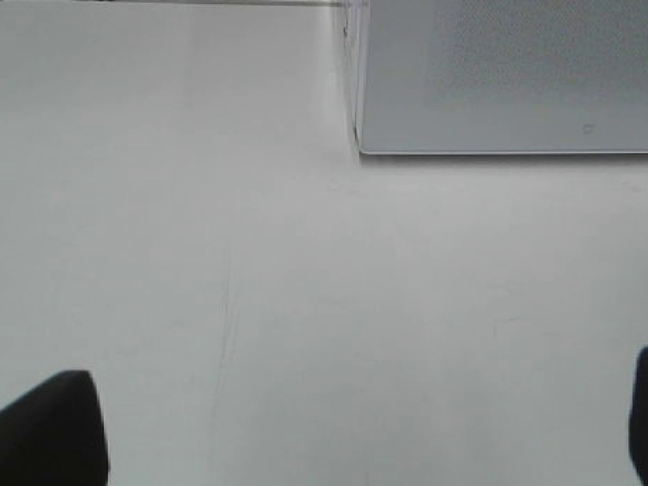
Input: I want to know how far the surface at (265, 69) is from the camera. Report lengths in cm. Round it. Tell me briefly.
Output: Maybe 62 centimeters.
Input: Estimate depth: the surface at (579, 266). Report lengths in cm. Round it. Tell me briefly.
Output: About 46 centimeters from the camera.
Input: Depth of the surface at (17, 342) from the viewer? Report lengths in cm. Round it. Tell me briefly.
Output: Approximately 43 centimeters.
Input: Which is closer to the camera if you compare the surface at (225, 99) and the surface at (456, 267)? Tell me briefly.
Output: the surface at (456, 267)
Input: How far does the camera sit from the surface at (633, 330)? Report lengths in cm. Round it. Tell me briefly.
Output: Estimated at 43 centimeters.
